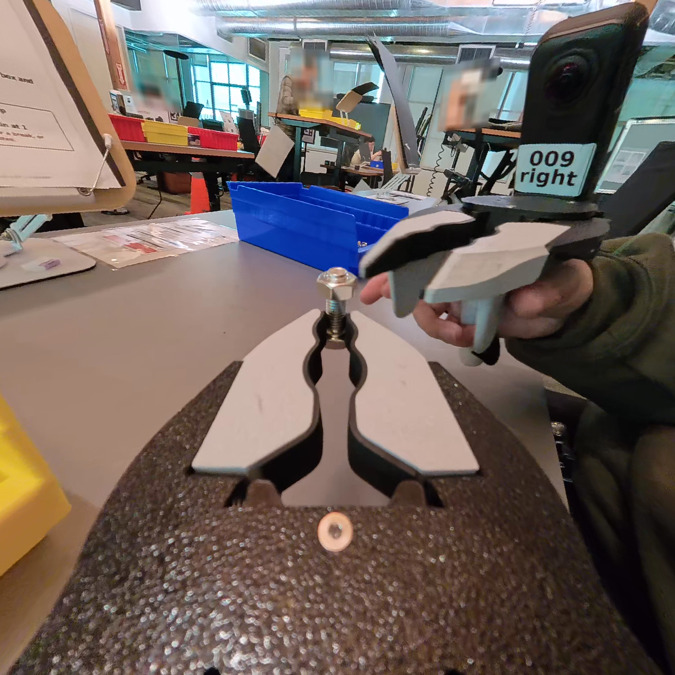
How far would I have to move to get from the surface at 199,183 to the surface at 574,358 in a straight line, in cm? about 385.4cm
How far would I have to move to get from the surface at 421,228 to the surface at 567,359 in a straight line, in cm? about 17.0cm
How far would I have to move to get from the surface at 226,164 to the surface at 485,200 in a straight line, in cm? about 232.0cm
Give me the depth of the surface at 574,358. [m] about 0.218m
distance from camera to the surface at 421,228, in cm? about 14.8cm
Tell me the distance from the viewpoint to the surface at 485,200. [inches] about 7.4in
